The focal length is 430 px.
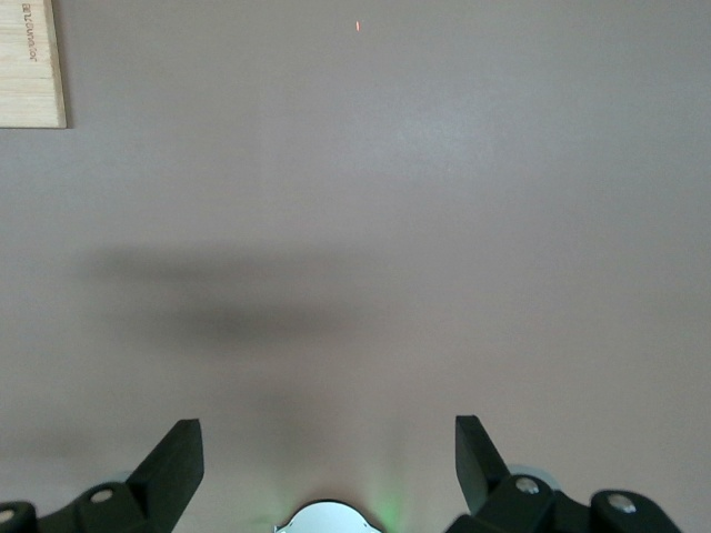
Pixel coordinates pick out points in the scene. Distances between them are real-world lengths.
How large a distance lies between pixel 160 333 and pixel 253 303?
0.518 feet

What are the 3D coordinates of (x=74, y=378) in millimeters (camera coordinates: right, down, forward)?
(-458, 178, 688)

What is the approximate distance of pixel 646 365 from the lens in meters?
0.666

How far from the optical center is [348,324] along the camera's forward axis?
66.2 centimetres

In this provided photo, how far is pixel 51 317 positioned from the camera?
66.7 centimetres

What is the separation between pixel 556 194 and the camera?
0.617 metres

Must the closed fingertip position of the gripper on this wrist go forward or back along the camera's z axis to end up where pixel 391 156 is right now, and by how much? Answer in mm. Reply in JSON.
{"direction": "forward", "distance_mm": 446}

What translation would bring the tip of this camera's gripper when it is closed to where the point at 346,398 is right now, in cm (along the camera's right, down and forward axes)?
(-0.9, 14.8, 52.3)

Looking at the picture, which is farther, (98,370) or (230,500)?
(230,500)

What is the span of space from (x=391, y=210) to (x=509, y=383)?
0.331m

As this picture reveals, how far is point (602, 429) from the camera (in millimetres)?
690

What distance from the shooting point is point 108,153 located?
616 millimetres

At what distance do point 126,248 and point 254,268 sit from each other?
0.197m

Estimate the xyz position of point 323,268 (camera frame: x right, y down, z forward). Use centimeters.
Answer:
(-5.1, 0.0, 64.5)

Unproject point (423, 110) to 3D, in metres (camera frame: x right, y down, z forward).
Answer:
(0.091, -0.220, 0.597)

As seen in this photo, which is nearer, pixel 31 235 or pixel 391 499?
pixel 31 235

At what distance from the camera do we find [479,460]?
12.0 centimetres

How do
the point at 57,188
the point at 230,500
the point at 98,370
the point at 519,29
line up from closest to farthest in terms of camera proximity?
the point at 519,29
the point at 57,188
the point at 98,370
the point at 230,500

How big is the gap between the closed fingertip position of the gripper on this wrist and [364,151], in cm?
50.0

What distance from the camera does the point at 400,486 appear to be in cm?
71.8

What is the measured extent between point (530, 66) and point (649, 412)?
0.567 m

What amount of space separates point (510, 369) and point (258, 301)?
406 millimetres

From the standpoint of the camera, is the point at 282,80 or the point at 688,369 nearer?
the point at 282,80

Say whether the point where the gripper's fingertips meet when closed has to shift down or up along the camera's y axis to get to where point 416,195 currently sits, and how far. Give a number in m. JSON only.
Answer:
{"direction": "up", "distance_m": 0.164}

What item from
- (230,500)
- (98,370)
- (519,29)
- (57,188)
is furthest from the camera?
(230,500)

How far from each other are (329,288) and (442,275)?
17.1 cm

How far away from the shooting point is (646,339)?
2.157 ft
